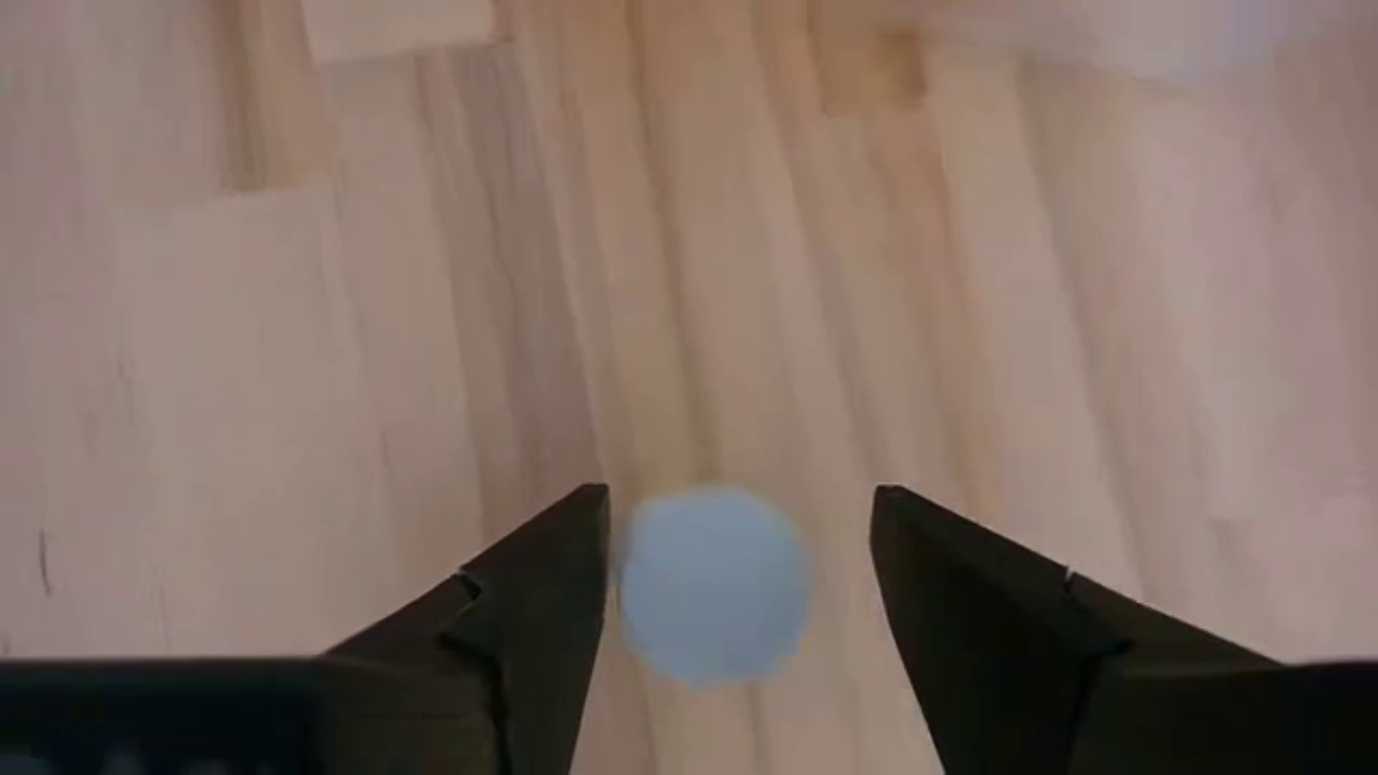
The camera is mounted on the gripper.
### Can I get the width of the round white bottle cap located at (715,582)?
2.6 centimetres

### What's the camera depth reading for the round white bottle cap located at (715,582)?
9.5 centimetres

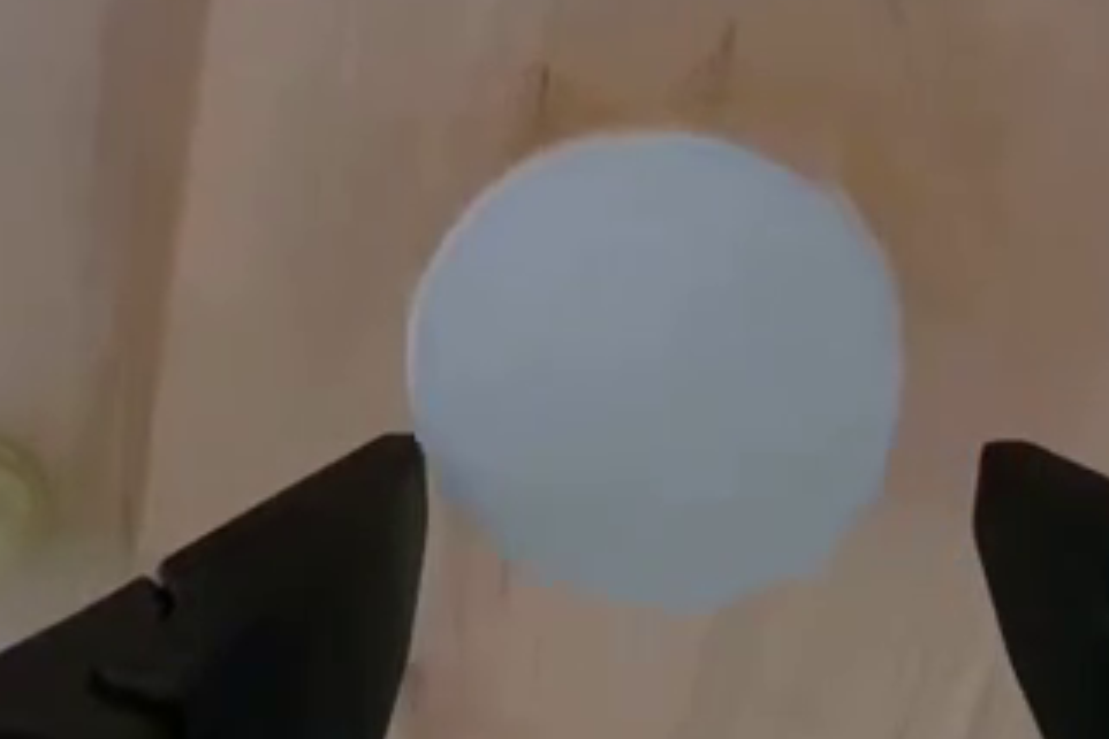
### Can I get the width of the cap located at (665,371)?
4.4 centimetres

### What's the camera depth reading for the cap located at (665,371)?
10.0 centimetres

